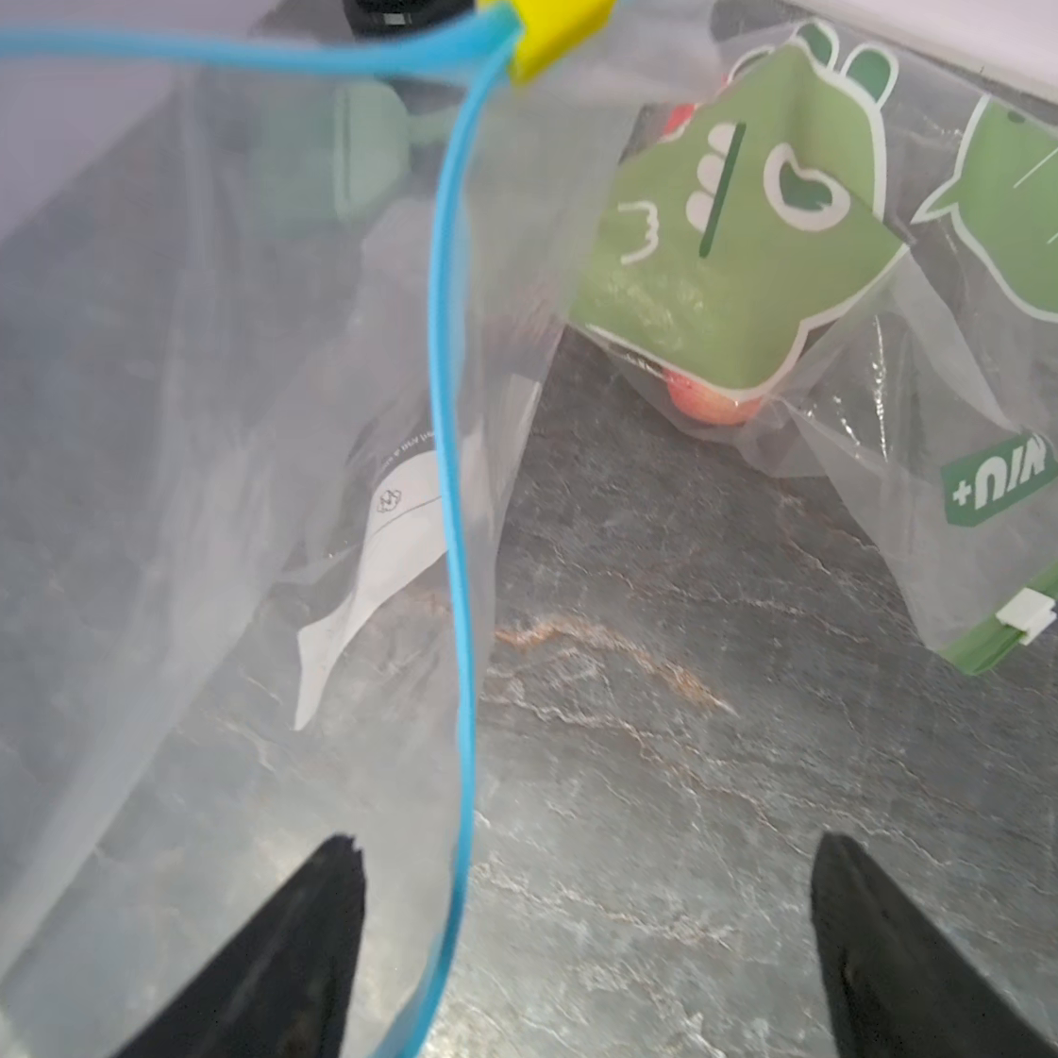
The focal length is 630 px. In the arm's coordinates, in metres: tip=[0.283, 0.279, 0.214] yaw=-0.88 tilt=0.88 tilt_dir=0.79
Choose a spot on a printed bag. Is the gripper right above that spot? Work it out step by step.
Printed bag: pixel (1044, 260)
Going straight down, the gripper lands at: (642, 839)
Error right in the picture ≈ 0.173 m
Error up in the picture ≈ 0.202 m
Picture right, in the arm's axes = (cos(yaw), sin(yaw)) = (cos(-0.88), sin(-0.88)) = (0.637, -0.771)
Picture up, in the arm's axes = (-sin(yaw), cos(yaw)) = (0.771, 0.637)
Move = error right · picture right + error up · picture up = 0.173 · (0.637, -0.771) + 0.202 · (0.771, 0.637) = (0.266, -0.005) m
New position = tip + move = (0.283, 0.279) + (0.266, -0.005) = (0.549, 0.274) m
Distance to move = √(0.266² + (-0.005)²) = 0.266 m
Lined up (within 0.02 m)? 0.266 ≥ 0.02, so no
